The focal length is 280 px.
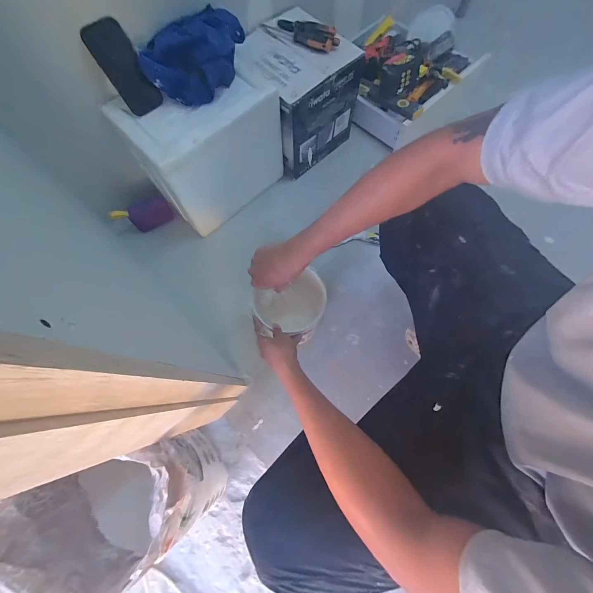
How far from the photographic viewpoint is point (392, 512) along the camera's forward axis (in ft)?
0.949

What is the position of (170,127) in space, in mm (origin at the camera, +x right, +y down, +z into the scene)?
(-304, -407, 672)

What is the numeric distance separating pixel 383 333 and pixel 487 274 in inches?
14.75

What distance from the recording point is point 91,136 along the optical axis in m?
0.760

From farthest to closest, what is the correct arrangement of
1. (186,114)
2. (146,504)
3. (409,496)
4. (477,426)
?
(186,114), (146,504), (477,426), (409,496)

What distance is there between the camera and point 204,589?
657 millimetres

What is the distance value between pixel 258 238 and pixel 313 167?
305 mm

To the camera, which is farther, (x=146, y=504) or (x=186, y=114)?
(x=186, y=114)

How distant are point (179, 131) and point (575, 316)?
0.798 metres

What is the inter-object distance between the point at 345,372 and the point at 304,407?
0.377 meters

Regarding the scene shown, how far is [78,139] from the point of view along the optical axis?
75.2 centimetres

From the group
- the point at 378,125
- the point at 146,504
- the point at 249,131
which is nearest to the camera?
the point at 146,504

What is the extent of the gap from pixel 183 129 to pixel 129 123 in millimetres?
126

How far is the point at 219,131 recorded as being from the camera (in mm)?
685

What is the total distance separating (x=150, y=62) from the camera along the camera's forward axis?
610mm

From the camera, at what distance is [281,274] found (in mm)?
499

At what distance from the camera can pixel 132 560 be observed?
493 millimetres

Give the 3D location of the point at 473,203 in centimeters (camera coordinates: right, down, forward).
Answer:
(31.3, -16.3, 49.1)

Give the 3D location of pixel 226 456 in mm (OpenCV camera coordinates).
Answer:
(-187, 428, 745)

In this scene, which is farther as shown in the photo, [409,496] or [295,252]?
[295,252]

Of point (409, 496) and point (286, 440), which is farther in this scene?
point (286, 440)

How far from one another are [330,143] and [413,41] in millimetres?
453

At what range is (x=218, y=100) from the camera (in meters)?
0.689
